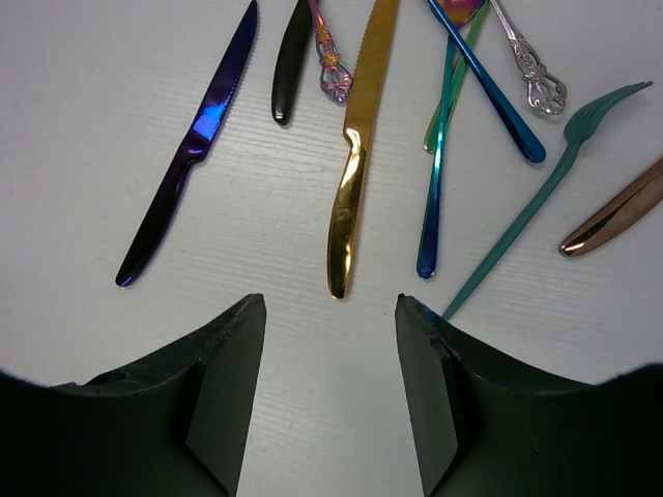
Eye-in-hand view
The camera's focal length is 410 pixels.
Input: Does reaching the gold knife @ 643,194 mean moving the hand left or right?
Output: Right.
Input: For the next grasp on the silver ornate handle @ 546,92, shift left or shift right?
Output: Looks like right.
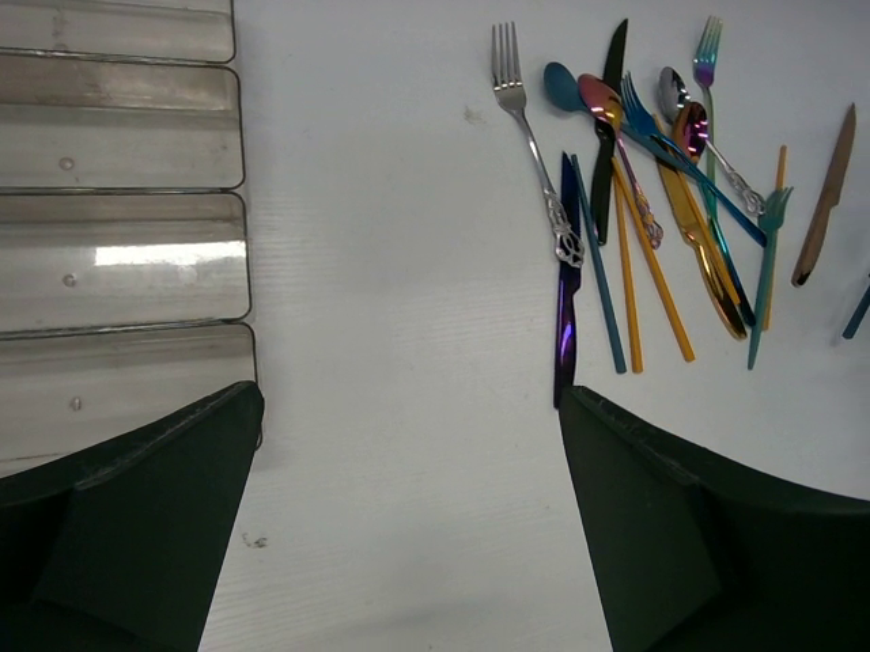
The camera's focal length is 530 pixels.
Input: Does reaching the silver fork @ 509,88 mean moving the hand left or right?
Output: Right.
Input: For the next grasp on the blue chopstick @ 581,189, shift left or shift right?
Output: Looks like right.
